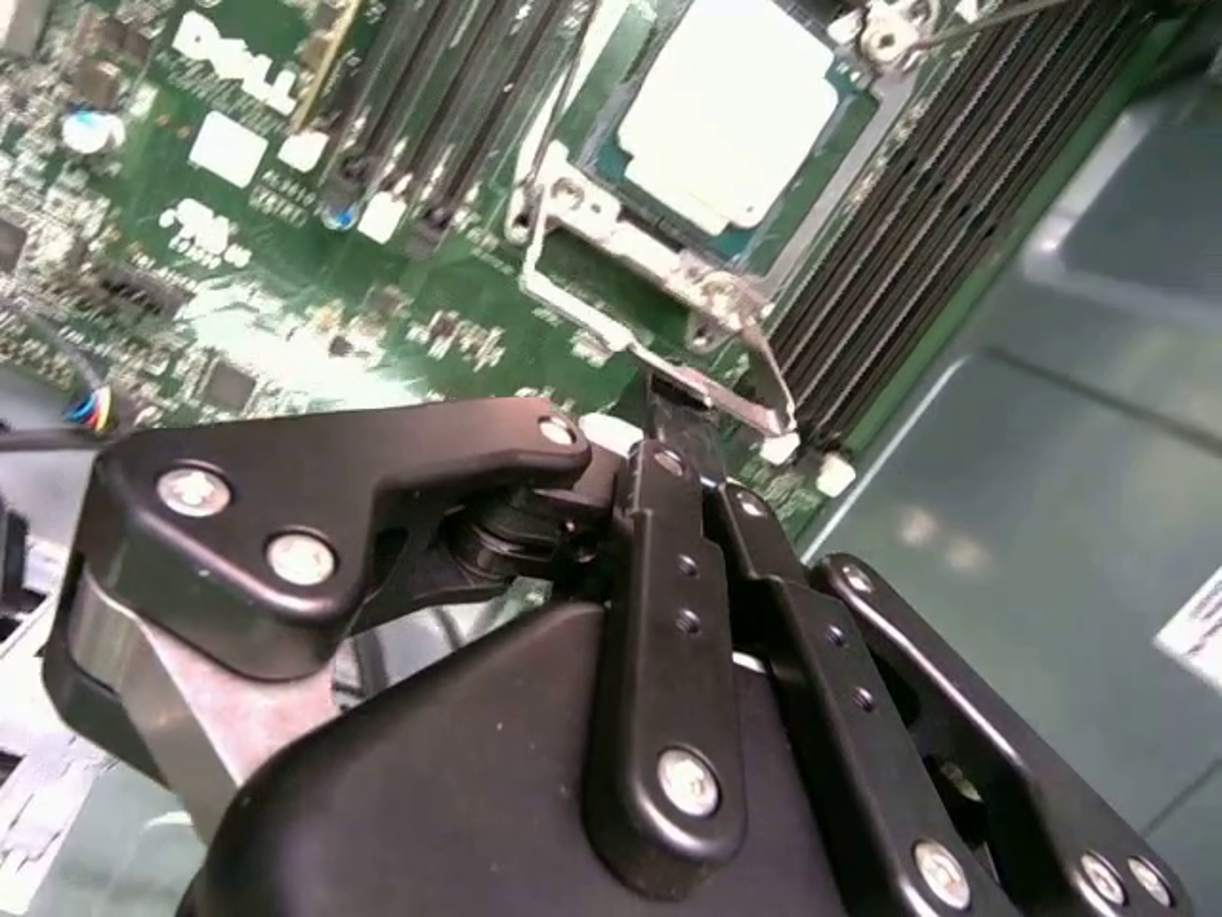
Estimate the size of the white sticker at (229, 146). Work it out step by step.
Real size: about 1.3 cm
Edge pixels: (215, 175), (242, 124)
Apparent size = sqrt((242 - 215)^2 + (175 - 124)^2) = 58 px
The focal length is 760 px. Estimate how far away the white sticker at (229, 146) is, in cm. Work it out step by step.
Depth = focal length * real size / apparent size = 760 * 1.3 / 58 = 17.0 cm
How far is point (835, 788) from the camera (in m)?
0.076
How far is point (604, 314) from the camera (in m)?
0.200
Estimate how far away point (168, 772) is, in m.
0.067
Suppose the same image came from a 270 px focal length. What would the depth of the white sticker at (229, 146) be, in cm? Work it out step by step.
Depth = focal length * real size / apparent size = 270 * 1.3 / 58 = 6.1 cm
